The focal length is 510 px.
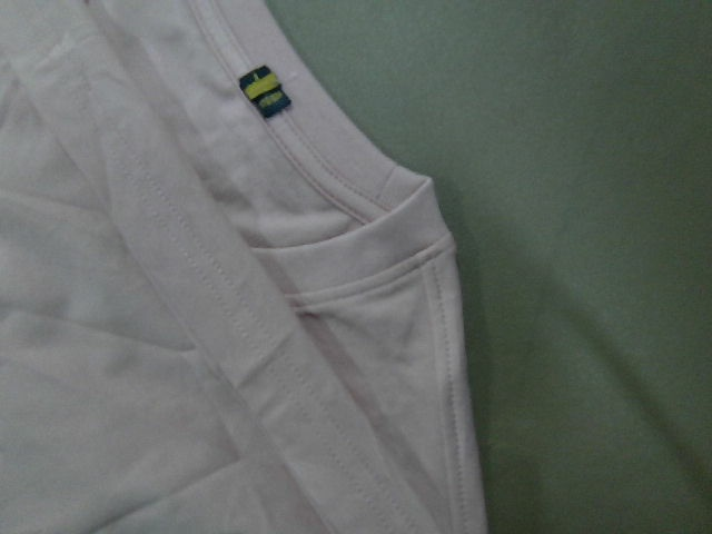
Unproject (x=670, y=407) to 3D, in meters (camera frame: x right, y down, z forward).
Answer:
(0.100, 0.046, 0.164)

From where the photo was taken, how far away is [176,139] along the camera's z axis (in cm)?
17.9

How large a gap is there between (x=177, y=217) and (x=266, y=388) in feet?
0.213

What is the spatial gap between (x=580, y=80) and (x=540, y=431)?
116 millimetres

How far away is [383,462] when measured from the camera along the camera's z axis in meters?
0.168

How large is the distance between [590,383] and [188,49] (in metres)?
0.176

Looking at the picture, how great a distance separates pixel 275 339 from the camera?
17.0 cm

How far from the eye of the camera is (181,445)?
173mm

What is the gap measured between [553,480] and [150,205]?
0.528ft

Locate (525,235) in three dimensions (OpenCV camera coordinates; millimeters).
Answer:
(56, -10, 170)

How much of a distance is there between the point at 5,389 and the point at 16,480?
0.031 metres

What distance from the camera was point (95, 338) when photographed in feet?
0.578

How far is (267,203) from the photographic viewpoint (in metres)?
0.177

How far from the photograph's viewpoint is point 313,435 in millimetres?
170

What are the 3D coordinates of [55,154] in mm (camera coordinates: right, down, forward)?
(-105, -39, 178)

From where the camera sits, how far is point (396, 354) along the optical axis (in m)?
0.170

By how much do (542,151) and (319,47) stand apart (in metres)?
0.084

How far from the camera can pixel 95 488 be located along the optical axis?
173mm
